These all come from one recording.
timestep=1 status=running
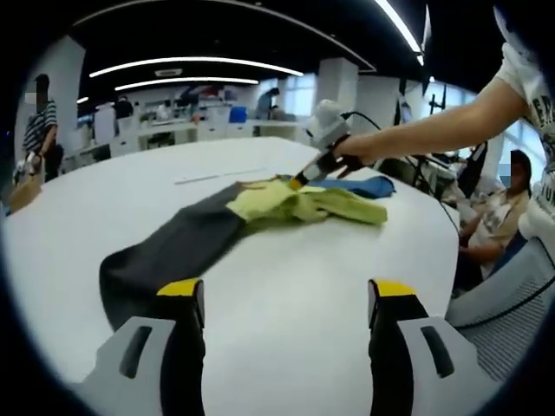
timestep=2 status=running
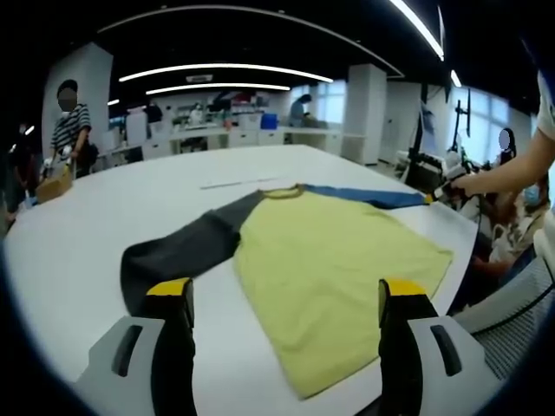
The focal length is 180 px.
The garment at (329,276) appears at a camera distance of 0.236 m.
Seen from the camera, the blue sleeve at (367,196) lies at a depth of 0.491 m.
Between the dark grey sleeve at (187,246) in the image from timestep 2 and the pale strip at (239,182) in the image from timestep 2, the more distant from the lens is the pale strip.
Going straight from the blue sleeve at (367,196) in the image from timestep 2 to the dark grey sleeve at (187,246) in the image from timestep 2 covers 0.468 m.
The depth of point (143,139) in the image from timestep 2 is 1.657 m.
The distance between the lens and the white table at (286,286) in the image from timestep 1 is 0.197 m.
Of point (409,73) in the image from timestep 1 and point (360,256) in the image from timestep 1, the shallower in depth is point (360,256) in the image from timestep 1.
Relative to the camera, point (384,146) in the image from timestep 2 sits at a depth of 4.101 m.
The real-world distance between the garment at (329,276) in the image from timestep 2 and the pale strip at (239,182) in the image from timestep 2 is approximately 0.414 m.
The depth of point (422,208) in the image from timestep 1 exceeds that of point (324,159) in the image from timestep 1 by 0.121 m.
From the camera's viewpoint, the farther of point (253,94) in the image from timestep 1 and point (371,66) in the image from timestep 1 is point (253,94) in the image from timestep 1.
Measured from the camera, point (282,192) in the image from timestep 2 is 0.485 m away.
